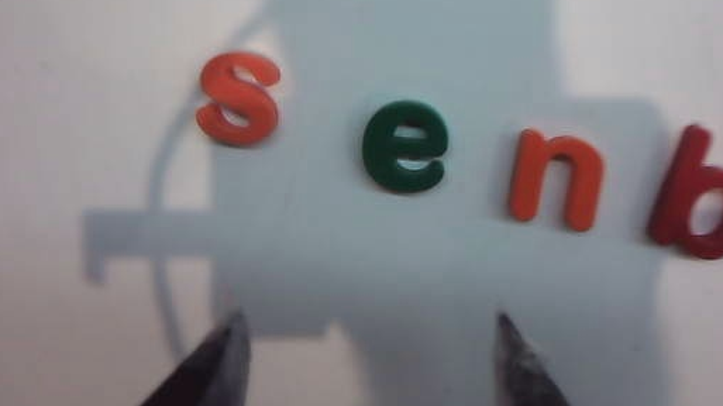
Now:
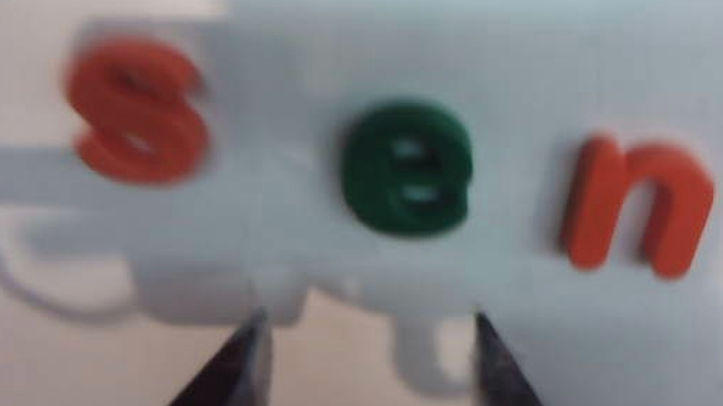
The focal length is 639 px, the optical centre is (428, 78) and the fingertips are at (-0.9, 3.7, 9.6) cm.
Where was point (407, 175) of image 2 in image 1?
[405, 146]
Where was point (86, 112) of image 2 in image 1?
[210, 91]
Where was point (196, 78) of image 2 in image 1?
[278, 76]
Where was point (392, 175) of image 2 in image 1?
[395, 146]
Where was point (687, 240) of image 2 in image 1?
[588, 197]
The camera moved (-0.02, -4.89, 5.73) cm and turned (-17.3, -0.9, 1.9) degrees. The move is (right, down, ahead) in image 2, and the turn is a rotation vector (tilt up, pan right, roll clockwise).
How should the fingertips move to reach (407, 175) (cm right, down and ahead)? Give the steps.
Same point in image 1: (405, 146)
Lens distortion: small
Corrected for the turn = (405, 146) rotated by (17.3, 0.9, -1.9) degrees = (414, -48)
Disparity in y = -48 - 175 = -223 px
Pixels from centre = -48 - 78 = -126 px
Depth = (focal length * move down - pixels from centre * move ahead) / disparity = (639 * (-4.89) - (-126) * 5.73) / (-223) = (-3124.71 - (-721.98)) / (-223) = -2402.73 / (-223) = 10.8 cm
Right of the camera = (x - centre x) * depth / focal length = (407 - 428) * 10.8 / 639 = -0.4 cm
Down from the camera = (y - centre y) * depth / focal length = (175 - 78) * 10.8 / 639 = 1.6 cm
Offset = (right, down, depth) - fingertips = (-0.4, 1.6, 10.8) - (-0.9, 3.7, 9.6) = (0.5, -2.1, 1.2) cm
Is that point where the fingertips would close? no
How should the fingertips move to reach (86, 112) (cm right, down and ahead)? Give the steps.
Same point in image 1: (210, 91)
Lens distortion: small
Corrected for the turn = (210, 91) rotated by (17.3, 0.9, -1.9) degrees = (210, -99)
Disparity in y = -99 - 112 = -211 px
Pixels from centre = -99 - 78 = -177 px
Depth = (focal length * move down - pixels from centre * move ahead) / disparity = (639 * (-4.89) - (-177) * 5.73) / (-211) = (-3124.71 - (-1014.21)) / (-211) = -2110.5 / (-211) = 10.0 cm
Right of the camera = (x - centre x) * depth / focal length = (86 - 428) * 10.0 / 639 = -5.4 cm
Down from the camera = (y - centre y) * depth / focal length = (112 - 78) * 10.0 / 639 = 0.5 cm
Offset = (right, down, depth) - fingertips = (-5.4, 0.5, 10.0) - (-0.9, 3.7, 9.6) = (-4.5, -3.2, 0.4) cm
Is that point where the fingertips would close? no
